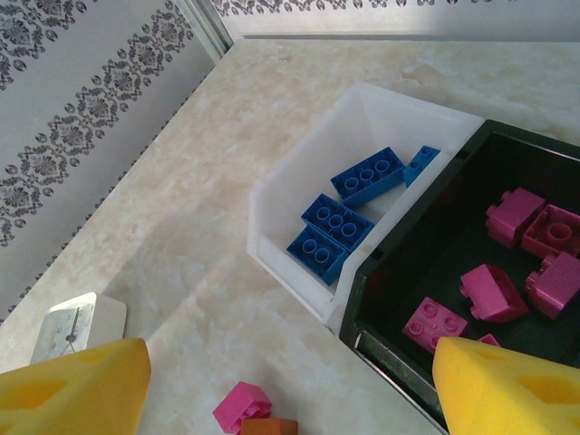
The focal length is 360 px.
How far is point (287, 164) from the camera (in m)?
0.305
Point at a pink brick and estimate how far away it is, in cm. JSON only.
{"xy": [553, 285], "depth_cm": 21.6}
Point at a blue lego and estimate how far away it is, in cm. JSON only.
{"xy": [377, 174], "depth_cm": 33.6}
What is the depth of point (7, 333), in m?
0.472
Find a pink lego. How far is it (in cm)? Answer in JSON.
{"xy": [498, 303], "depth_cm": 22.0}
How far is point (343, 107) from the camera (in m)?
0.314
